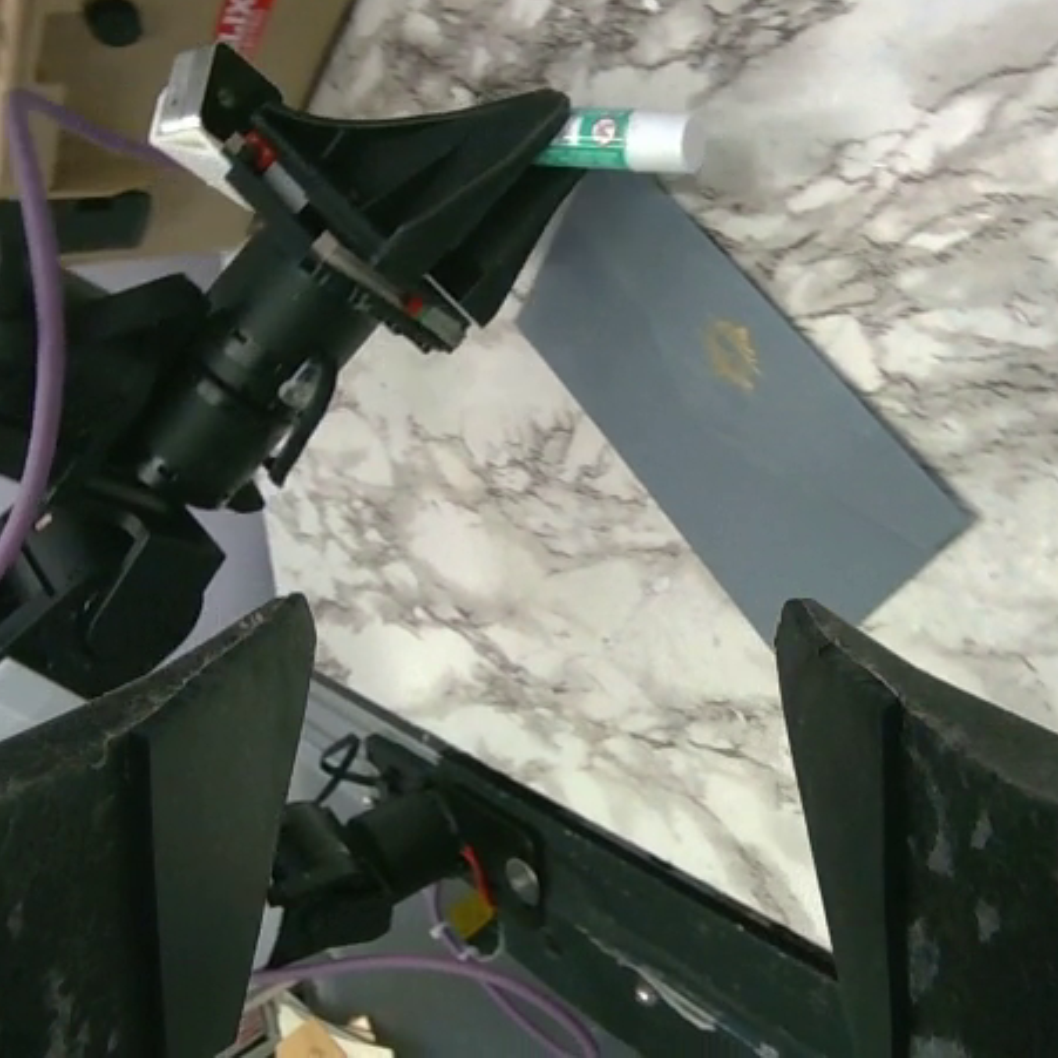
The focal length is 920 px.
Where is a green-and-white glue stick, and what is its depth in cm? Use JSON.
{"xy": [643, 141], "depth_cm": 30.8}
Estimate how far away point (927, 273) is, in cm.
30.4
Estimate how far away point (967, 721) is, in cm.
9.3
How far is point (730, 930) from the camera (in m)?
0.444
